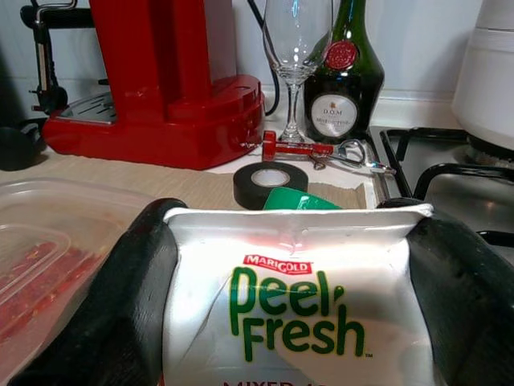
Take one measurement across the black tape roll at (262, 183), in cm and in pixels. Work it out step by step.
True size: about 7.3 cm
Edge pixels: (233, 195), (299, 169)
Apparent size = sqrt((299 - 233)^2 + (195 - 169)^2) = 71 px
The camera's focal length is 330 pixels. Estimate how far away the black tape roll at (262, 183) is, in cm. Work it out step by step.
Distance = focal length * true size / apparent size = 330 * 7.3 / 71 = 33.9 cm
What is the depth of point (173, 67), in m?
0.344
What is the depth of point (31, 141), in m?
0.371
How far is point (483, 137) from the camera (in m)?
0.302
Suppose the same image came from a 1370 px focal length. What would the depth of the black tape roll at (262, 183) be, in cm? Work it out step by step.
Distance = focal length * true size / apparent size = 1370 * 7.3 / 71 = 140.9 cm
